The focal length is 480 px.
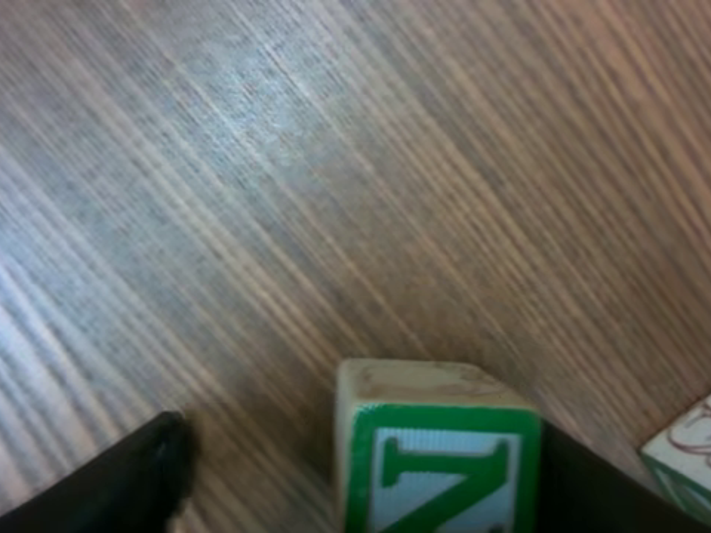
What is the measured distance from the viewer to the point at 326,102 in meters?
0.101

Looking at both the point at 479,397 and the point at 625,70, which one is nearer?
the point at 479,397

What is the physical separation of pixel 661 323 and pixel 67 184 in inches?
5.17

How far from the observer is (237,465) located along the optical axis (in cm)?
10.0

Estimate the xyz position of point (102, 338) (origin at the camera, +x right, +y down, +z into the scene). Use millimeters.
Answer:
(-52, 15, 98)

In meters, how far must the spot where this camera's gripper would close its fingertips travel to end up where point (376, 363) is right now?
0.016

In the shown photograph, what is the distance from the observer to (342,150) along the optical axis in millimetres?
101

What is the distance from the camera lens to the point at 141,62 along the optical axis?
98 mm

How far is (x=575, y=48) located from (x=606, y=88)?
0.037 ft

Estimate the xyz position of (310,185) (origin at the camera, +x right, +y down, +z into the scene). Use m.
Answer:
(-0.009, -0.017, 0.101)

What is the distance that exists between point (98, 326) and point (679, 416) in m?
0.128

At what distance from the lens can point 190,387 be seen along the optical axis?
100mm

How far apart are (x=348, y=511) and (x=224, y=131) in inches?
2.98

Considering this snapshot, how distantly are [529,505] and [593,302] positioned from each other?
1.97 inches

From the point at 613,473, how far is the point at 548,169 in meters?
0.063

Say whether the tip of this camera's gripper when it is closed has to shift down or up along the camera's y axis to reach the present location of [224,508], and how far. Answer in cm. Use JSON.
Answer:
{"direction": "down", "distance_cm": 1.7}

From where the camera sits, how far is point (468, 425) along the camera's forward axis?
0.242 ft

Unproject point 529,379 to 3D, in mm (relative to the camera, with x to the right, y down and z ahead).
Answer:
(38, 25, 105)

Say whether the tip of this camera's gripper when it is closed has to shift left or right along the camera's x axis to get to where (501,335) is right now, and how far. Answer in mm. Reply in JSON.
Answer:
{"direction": "right", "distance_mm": 33}

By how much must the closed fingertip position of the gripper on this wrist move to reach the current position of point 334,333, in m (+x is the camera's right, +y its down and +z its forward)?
(-0.003, -0.020, 0.006)

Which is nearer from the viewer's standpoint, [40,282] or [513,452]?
[513,452]

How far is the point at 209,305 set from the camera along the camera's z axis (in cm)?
10.0

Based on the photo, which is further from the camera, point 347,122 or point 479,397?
point 347,122

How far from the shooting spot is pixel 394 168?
10.2cm

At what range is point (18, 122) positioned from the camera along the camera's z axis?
9.6 cm
